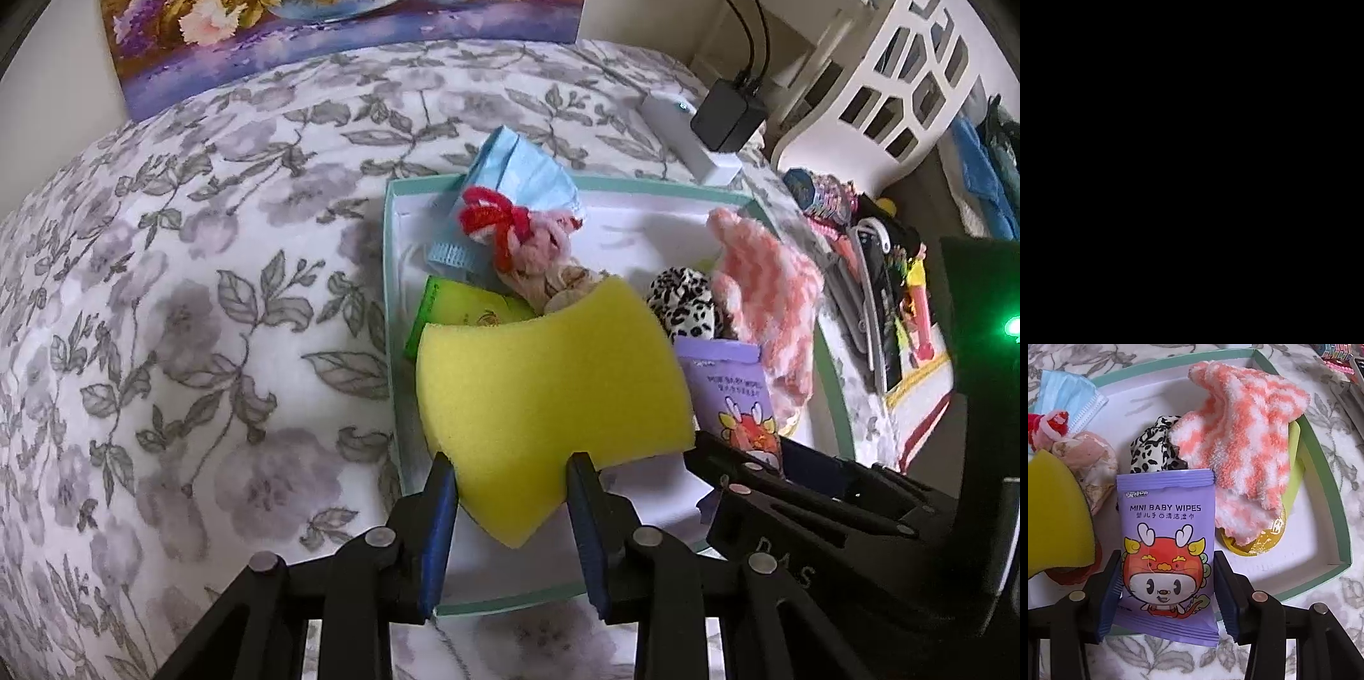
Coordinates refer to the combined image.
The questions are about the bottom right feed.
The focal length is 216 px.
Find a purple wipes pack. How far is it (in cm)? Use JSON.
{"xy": [1165, 532], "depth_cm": 10.8}
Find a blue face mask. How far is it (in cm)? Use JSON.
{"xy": [1070, 396], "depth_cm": 17.0}
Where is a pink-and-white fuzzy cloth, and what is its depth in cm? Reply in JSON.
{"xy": [1245, 434], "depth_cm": 11.0}
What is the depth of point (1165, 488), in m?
0.109
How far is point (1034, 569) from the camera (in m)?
0.106
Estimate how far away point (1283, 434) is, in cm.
11.5
